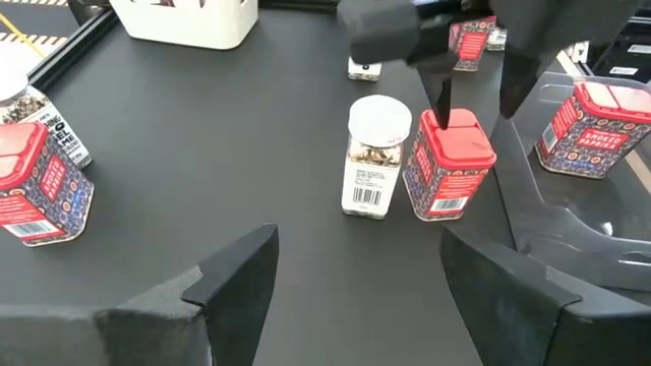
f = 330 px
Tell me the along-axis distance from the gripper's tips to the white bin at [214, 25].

402 mm

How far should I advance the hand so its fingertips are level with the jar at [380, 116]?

146 mm

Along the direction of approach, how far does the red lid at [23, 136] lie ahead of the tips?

146 mm

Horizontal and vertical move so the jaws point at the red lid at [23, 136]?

Left by 239 mm and up by 7 mm

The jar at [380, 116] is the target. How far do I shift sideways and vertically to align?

Right by 28 mm and up by 21 mm

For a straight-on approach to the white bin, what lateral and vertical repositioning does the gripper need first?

Left by 169 mm and up by 110 mm

